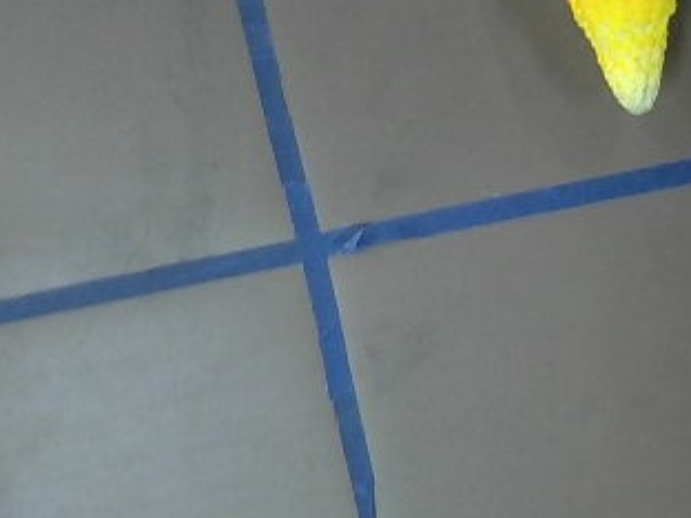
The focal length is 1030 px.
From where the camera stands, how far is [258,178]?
1.343 ft

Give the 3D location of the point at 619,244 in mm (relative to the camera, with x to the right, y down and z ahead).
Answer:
(108, -6, 397)

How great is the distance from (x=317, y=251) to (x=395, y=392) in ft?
0.217

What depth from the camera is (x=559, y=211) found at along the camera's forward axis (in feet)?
1.304

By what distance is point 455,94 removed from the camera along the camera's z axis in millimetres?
393

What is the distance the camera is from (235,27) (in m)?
0.397

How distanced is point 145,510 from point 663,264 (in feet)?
0.774

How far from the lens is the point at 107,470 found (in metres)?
0.444

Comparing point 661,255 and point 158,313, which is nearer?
point 661,255

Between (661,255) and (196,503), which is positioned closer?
(661,255)

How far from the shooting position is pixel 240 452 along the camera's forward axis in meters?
0.436

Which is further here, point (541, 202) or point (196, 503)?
point (196, 503)

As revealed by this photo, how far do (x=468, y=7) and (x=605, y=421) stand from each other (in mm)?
176

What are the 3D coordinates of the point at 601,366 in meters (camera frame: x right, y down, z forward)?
(0.103, 0.044, 0.409)

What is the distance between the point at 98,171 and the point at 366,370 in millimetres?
131

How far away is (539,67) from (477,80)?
24mm

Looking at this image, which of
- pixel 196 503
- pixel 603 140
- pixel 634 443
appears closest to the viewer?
pixel 603 140

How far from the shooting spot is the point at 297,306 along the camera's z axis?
41.9 centimetres

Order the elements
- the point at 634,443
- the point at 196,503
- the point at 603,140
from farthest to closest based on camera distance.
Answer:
the point at 196,503 > the point at 634,443 > the point at 603,140

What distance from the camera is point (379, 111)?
0.398 m

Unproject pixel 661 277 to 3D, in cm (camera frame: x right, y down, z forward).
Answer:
(12.5, 0.8, 39.8)

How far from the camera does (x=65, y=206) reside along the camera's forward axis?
421mm
